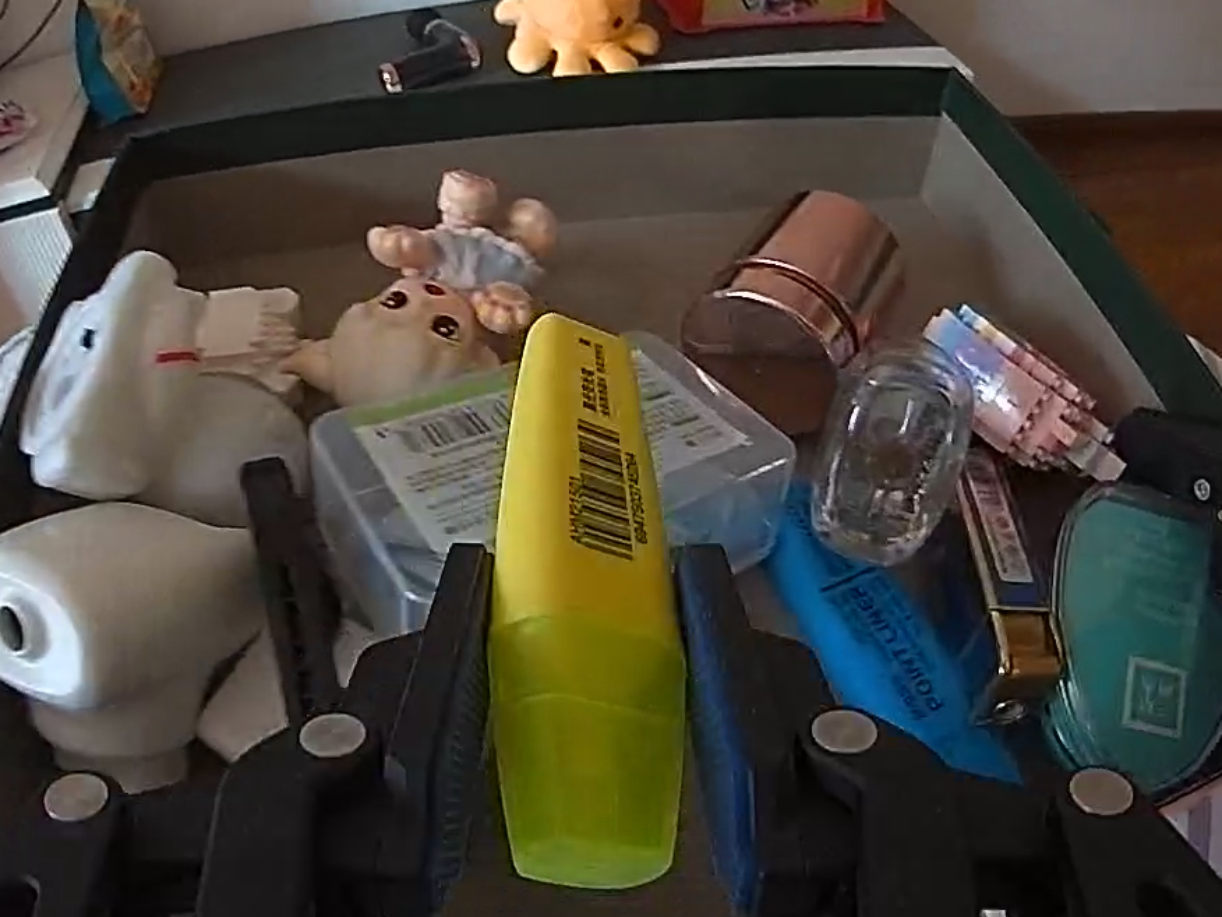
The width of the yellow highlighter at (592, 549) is 0.024 metres.
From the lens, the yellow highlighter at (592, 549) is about 0.109 metres away.
